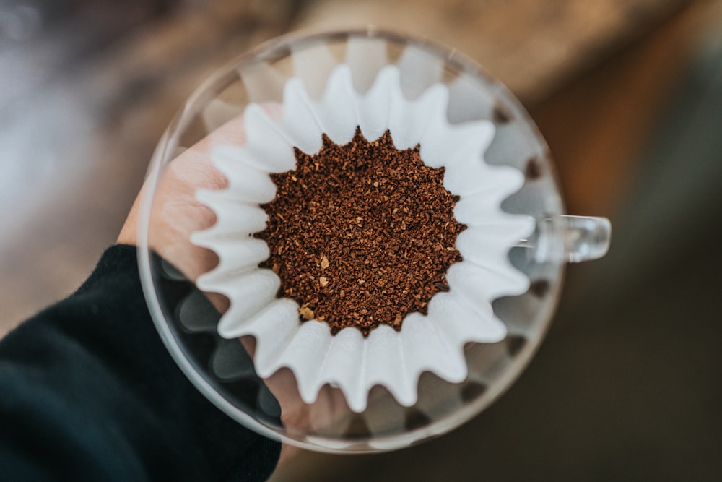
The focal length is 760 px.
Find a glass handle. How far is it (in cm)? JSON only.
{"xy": [569, 238], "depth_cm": 21.5}
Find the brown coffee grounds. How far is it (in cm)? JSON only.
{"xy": [360, 233], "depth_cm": 22.1}
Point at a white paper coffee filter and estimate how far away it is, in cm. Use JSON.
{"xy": [382, 342], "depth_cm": 21.4}
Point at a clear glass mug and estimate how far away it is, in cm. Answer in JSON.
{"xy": [528, 253], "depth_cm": 21.0}
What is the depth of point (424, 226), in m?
0.219
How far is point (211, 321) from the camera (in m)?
0.210
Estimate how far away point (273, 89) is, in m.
0.212
